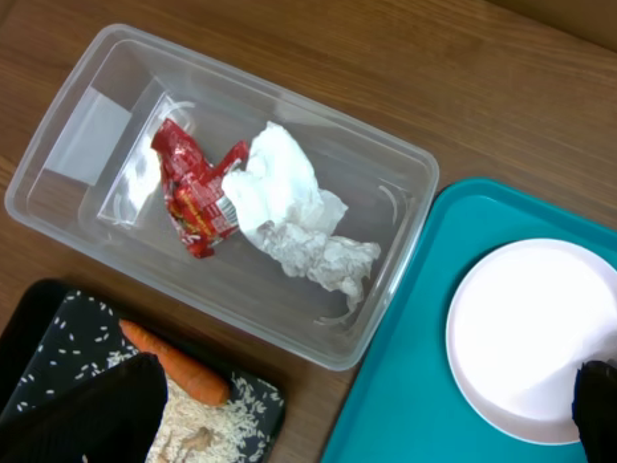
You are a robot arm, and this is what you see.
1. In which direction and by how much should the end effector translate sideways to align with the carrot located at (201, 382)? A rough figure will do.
Probably 16 centimetres left.
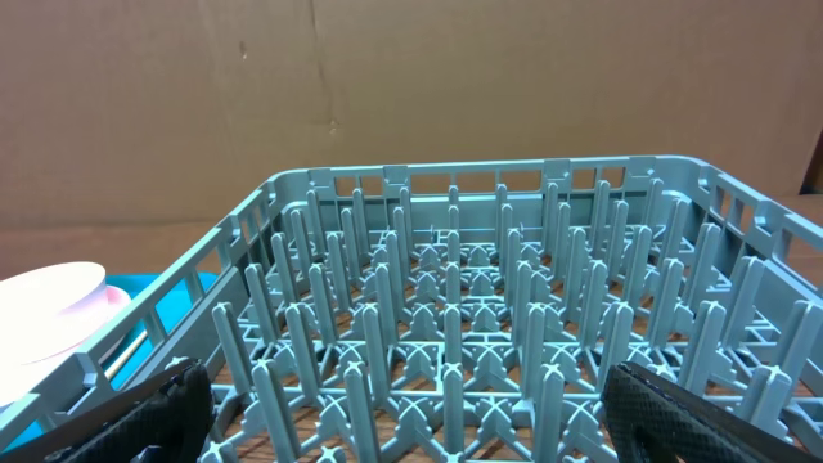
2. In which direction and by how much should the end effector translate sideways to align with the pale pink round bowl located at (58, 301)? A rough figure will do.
Probably 33 centimetres left.
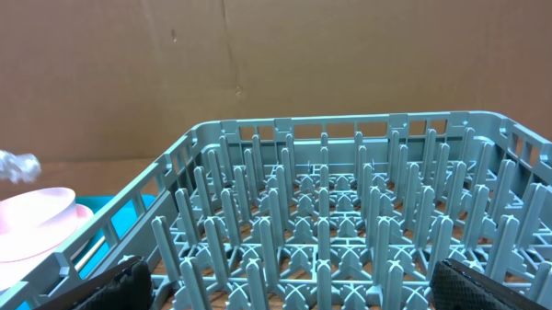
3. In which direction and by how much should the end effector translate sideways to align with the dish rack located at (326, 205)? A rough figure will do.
Probably 4 centimetres right.
